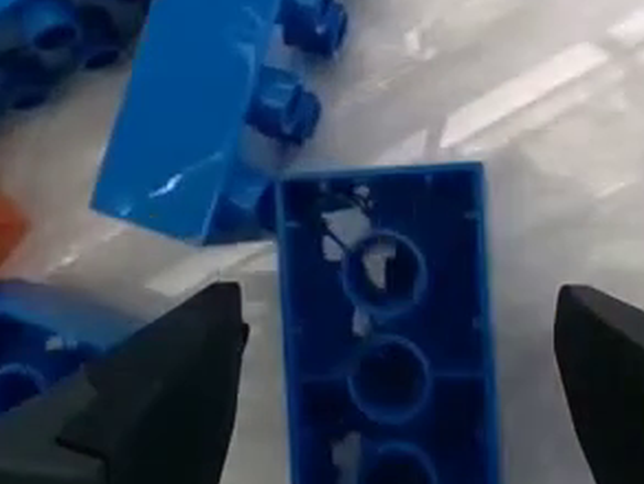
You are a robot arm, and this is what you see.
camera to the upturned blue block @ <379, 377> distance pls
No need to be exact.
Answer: 11cm
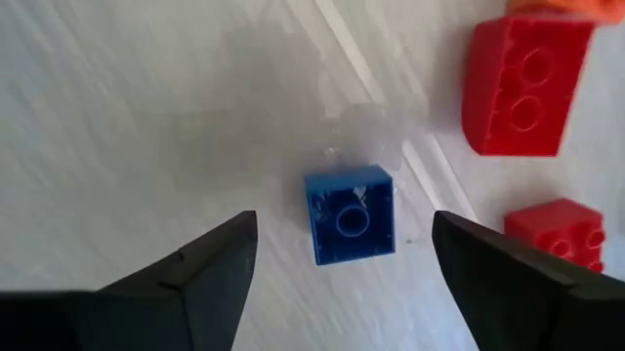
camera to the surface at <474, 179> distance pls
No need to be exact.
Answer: 15cm
